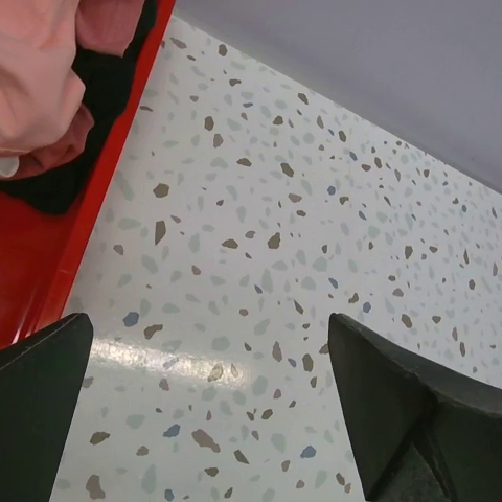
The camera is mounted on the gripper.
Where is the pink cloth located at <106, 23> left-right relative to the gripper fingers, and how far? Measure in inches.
Left: 3.5 in.
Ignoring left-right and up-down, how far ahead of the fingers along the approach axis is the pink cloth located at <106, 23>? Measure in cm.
27.3 cm.
